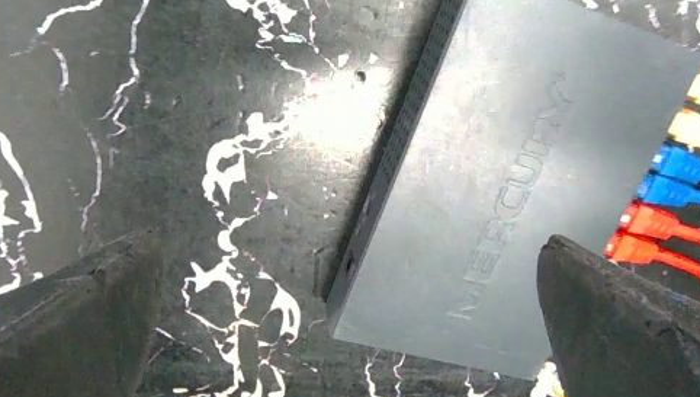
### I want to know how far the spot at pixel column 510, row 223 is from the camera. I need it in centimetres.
The depth is 25.3 centimetres.

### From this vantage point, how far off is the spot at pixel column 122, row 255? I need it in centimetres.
I'd estimate 12.7 centimetres.

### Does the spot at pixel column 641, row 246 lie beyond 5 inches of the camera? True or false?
True

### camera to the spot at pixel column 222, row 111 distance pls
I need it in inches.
Depth: 9.7 inches.

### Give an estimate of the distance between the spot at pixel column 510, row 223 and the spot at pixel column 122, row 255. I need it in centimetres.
Roughly 16.7 centimetres.

